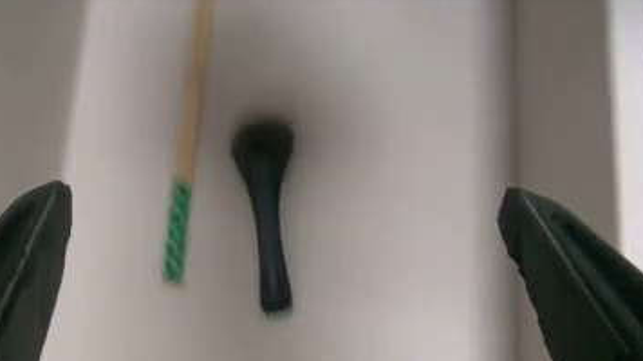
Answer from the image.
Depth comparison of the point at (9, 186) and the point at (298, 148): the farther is the point at (298, 148).
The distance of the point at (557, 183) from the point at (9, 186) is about 336 millimetres.
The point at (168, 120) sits 429 millimetres from the camera.
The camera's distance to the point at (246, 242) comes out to 410 millimetres.
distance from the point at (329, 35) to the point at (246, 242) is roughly 169 millimetres
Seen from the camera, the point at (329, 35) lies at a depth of 452 millimetres.
